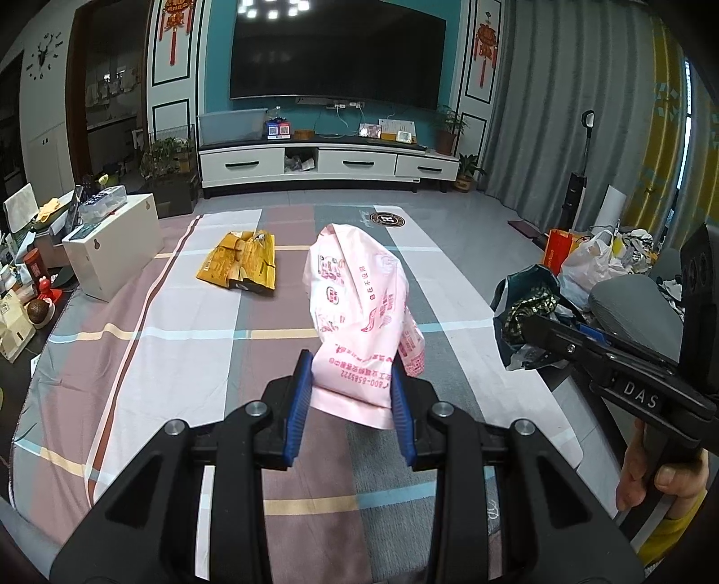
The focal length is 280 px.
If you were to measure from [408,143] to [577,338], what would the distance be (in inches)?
89.68

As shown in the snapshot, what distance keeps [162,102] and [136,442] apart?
7.610ft

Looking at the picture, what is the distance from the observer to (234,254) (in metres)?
0.39

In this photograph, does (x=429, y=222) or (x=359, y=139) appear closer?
(x=429, y=222)

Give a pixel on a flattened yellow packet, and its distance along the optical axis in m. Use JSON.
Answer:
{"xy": [241, 265], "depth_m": 0.372}

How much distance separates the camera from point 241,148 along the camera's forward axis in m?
1.59

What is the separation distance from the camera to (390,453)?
229mm

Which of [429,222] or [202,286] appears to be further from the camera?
[429,222]

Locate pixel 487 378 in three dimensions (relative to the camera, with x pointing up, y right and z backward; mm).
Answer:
(-113, 177, -305)

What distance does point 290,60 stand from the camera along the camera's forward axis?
146.4cm

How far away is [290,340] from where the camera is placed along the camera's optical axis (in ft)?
1.09

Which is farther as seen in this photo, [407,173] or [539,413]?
[407,173]

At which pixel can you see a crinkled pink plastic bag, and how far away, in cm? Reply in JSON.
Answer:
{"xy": [360, 306], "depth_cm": 14.4}

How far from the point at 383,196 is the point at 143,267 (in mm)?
1834

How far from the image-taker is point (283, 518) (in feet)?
0.56

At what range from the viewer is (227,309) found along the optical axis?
0.36 meters

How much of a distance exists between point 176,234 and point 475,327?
1.976 feet

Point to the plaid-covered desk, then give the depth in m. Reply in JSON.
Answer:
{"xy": [180, 342], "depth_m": 0.304}

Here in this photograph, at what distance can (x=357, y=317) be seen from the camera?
5.44 inches

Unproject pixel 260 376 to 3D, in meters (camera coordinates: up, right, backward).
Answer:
(-0.097, -0.097, -0.285)
